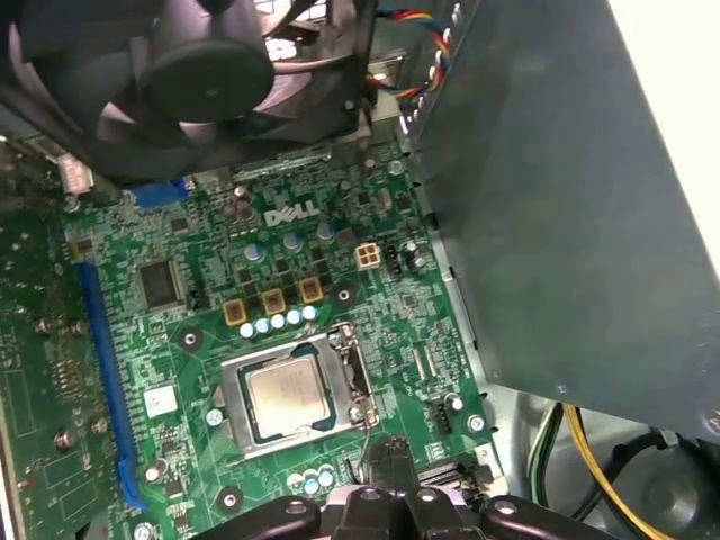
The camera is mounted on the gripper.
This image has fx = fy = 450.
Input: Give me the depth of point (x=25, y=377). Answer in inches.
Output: roughly 5.7 inches
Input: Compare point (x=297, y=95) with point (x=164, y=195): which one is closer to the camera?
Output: point (x=297, y=95)
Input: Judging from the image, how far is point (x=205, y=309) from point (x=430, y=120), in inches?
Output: roughly 5.4 inches
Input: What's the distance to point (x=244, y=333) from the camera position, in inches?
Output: roughly 8.0 inches
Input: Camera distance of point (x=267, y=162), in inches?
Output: roughly 8.8 inches
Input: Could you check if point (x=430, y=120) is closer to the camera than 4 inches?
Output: no
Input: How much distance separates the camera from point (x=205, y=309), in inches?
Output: roughly 8.3 inches
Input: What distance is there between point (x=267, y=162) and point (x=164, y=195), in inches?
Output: roughly 2.0 inches
